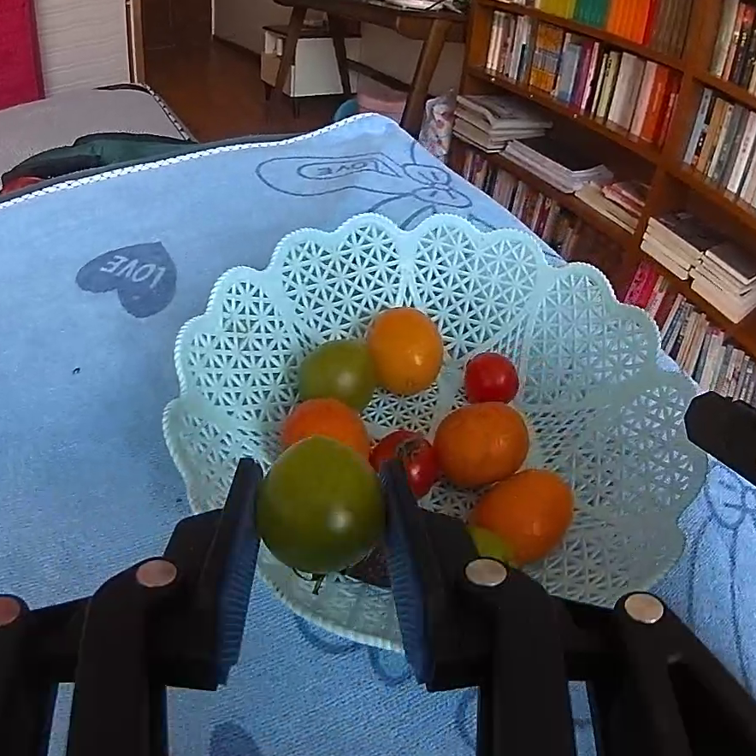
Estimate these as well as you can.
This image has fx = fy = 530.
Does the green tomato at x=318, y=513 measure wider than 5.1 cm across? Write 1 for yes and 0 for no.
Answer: 0
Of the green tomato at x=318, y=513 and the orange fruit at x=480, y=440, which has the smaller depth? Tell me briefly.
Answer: Closer: the green tomato
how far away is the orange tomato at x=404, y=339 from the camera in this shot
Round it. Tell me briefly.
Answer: Around 24 cm.
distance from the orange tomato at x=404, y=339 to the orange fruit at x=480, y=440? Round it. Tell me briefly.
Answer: Looks like 6 cm.
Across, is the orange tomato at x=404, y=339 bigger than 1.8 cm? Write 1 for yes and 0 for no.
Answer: 1
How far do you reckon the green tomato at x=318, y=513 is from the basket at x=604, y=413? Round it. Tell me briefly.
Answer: Estimated: 18 cm.
